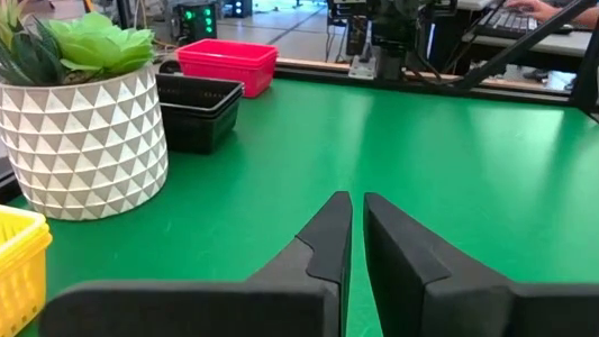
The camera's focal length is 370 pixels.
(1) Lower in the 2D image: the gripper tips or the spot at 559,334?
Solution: the spot at 559,334
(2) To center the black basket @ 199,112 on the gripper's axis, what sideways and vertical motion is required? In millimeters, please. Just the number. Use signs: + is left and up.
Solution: (+148, -46)
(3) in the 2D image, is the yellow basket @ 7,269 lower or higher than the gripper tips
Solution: lower
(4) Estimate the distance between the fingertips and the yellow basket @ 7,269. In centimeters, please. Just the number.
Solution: 21.3
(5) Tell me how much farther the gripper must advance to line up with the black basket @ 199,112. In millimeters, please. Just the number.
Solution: 301
